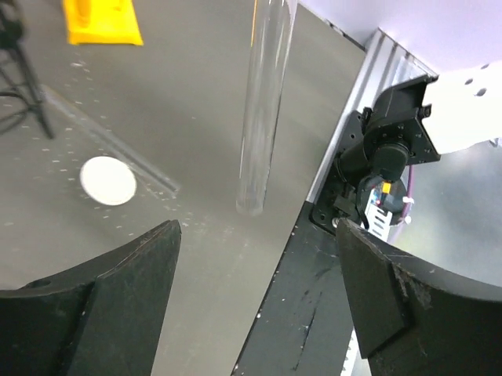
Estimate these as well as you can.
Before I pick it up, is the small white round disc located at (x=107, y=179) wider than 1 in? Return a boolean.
True
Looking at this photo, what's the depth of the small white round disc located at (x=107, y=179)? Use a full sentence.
From the viewpoint of this photo, the small white round disc located at (x=107, y=179) is 11.8 in away.
